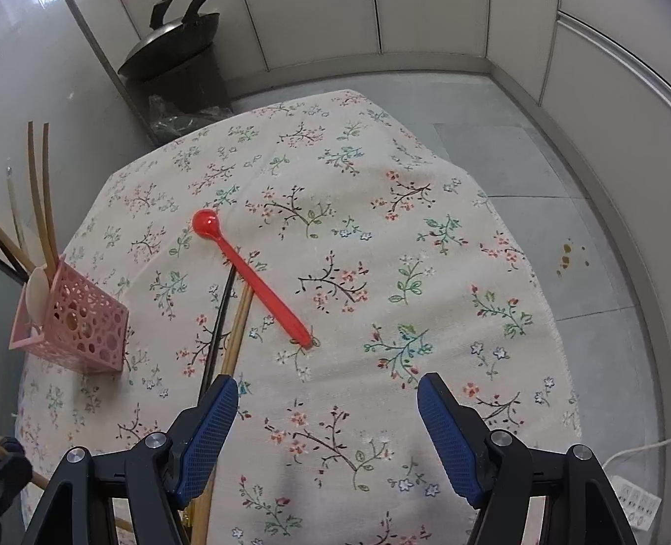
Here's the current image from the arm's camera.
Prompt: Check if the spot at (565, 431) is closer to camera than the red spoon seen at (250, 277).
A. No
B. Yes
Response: B.

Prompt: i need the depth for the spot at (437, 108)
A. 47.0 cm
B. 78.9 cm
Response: B.

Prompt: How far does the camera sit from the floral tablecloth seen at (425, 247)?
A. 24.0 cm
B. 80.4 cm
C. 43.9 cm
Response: A.

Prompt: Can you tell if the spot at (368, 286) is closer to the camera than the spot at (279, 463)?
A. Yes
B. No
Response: B.

